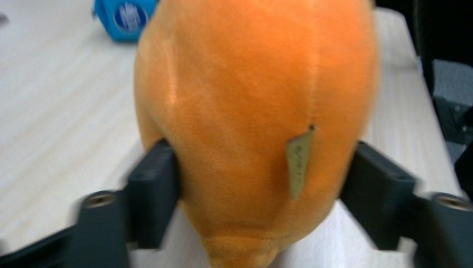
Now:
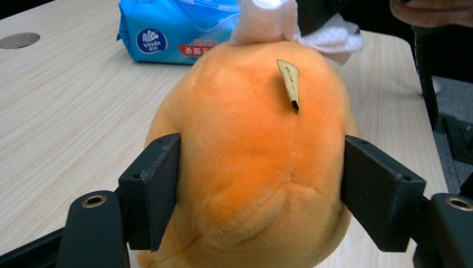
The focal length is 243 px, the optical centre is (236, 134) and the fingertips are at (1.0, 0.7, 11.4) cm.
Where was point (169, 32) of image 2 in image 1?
[148, 7]
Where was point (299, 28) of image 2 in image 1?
out of view
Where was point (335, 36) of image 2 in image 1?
out of view
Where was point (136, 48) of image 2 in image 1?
[114, 25]
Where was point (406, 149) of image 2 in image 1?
[406, 121]
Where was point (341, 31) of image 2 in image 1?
out of view
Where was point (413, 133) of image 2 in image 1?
[411, 106]
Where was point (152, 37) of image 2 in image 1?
[130, 12]
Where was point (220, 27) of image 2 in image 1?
out of view
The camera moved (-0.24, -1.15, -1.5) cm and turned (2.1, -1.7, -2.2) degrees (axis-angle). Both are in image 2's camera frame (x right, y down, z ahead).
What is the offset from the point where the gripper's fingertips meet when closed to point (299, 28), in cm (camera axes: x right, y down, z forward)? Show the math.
In image 1: out of view, so can't triangulate
Estimated depth ≈ 12.0 cm
Right of the camera = (x − centre x) × depth ÷ focal length = (299 − 236) × 12.0 ÷ 243 = 3.1 cm
Down from the camera = (y − centre y) × depth ÷ focal length = (28 − 134) × 12.0 ÷ 243 = -5.2 cm
Offset = (right, down, depth) − fingertips = (3.1, -5.2, 12.0) − (1.0, 0.7, 11.4) = (2.1, -5.9, 0.6) cm
Between the fingers? no
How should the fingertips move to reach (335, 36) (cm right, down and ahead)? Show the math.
In image 1: out of view, so can't triangulate
Estimated depth ≈ 13.1 cm
Right of the camera = (x − centre x) × depth ÷ focal length = (335 − 236) × 13.1 ÷ 243 = 5.3 cm
Down from the camera = (y − centre y) × depth ÷ focal length = (36 − 134) × 13.1 ÷ 243 = -5.3 cm
Offset = (right, down, depth) − fingertips = (5.3, -5.3, 13.1) − (1.0, 0.7, 11.4) = (4.3, -6.0, 1.7) cm
Between the fingers? no
